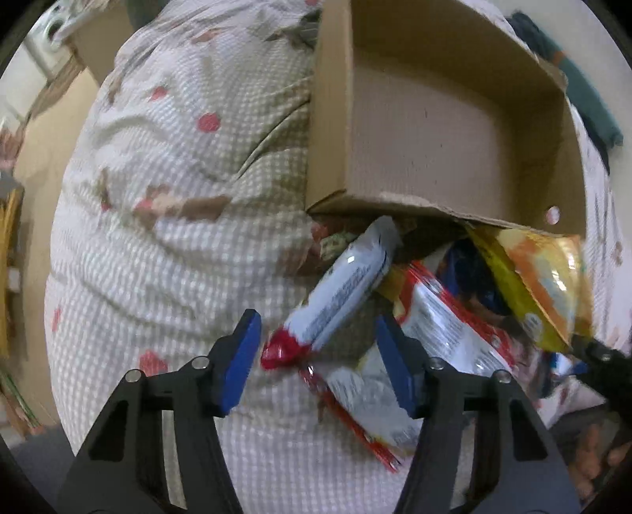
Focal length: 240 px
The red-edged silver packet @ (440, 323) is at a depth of 10 cm.
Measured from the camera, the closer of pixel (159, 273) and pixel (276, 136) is pixel (159, 273).
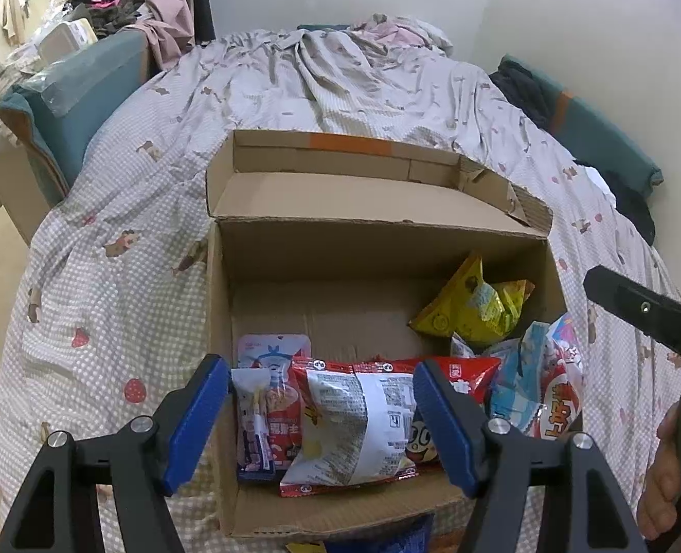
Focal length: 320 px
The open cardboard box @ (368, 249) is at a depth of 23 cm.
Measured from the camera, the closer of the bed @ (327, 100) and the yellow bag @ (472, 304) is the yellow bag.
